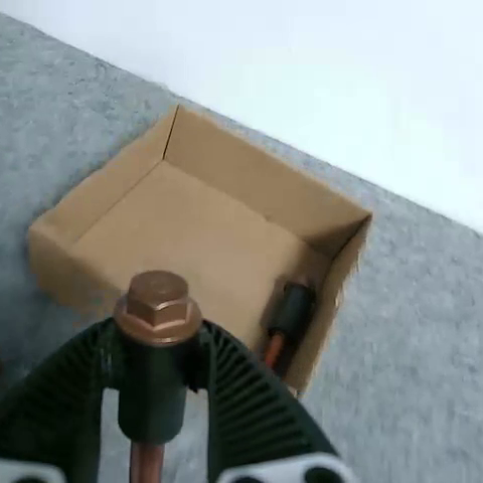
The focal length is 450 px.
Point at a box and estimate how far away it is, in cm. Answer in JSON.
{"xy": [192, 201], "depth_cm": 33.0}
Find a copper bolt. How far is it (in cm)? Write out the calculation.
Location: (156, 312)
Opposite edges: (128, 292), (198, 327)
Apparent span = sqrt((198 - 128)^2 + (327 - 292)^2) = 78 px
Actual span: about 1.9 cm
Depth = focal length * actual span / apparent span = 450 * 1.9 / 78 = 11.0 cm
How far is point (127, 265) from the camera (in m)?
0.282
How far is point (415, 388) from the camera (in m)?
0.273
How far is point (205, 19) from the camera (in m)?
0.366
